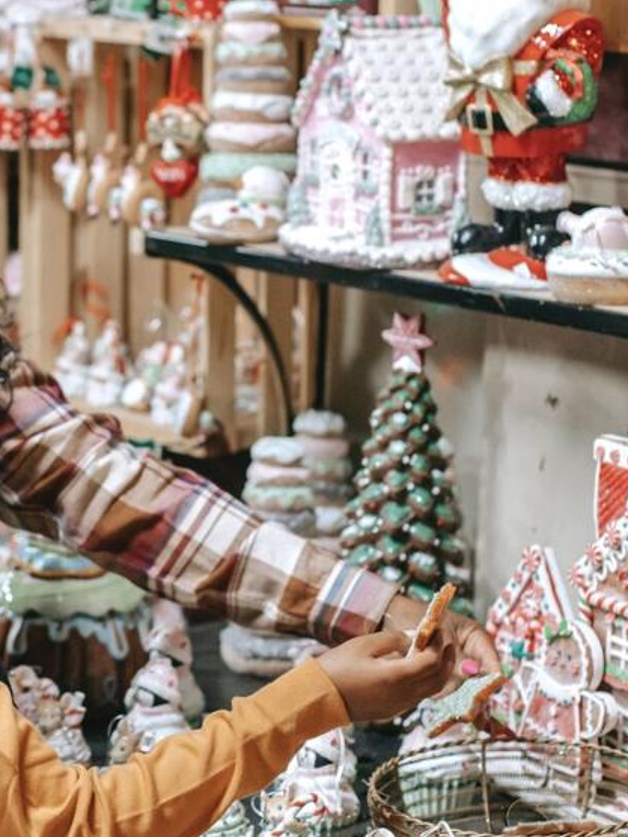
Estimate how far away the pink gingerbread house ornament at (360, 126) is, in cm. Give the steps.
Edges: (370, 14), (370, 267)
Actual size ≈ 27.2 cm
Size in pixels = 267 − 14 = 253 px
Focal length ≈ 2190 px
Distance = focal length × actual size / size in pixels = 2190 × 27.2 / 253 = 235.4 cm
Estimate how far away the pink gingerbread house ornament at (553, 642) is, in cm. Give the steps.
Edges: (543, 546), (543, 739)
Actual size ≈ 19.2 cm
Size in pixels = 739 − 546 = 193 px
Distance = focal length × actual size / size in pixels = 2190 × 19.2 / 193 = 217.9 cm
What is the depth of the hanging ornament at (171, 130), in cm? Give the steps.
Edges: (186, 40), (164, 198)
Actual size ≈ 20.2 cm
Size in pixels = √((186 − 164)² + (198 − 40)²) = 160 px
Distance = focal length × actual size / size in pixels = 2190 × 20.2 / 160 = 276.5 cm
